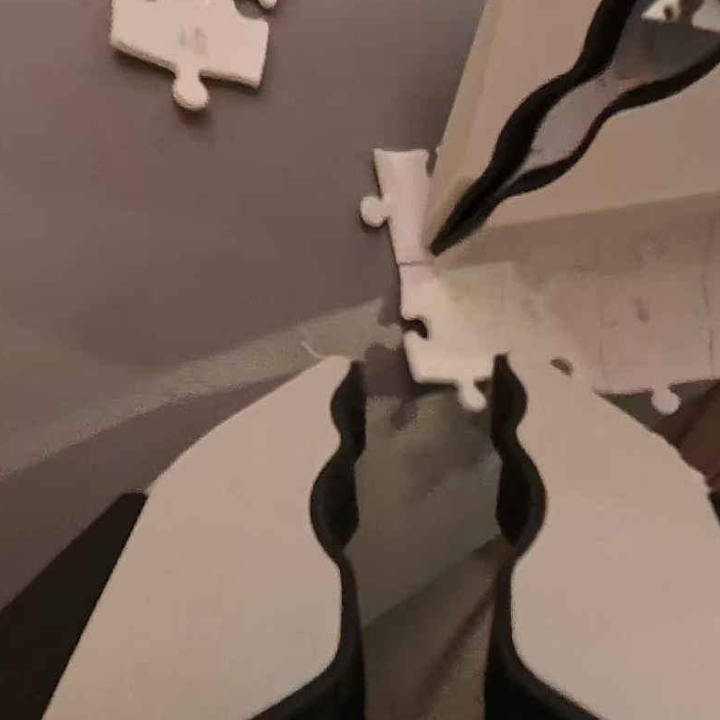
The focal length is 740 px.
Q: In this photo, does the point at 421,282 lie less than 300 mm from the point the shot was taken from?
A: Yes.
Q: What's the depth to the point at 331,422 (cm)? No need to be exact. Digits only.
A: 11
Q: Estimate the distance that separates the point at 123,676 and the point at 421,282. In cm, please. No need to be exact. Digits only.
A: 11
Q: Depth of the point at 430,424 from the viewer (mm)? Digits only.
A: 163
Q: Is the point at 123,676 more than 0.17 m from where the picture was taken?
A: No.
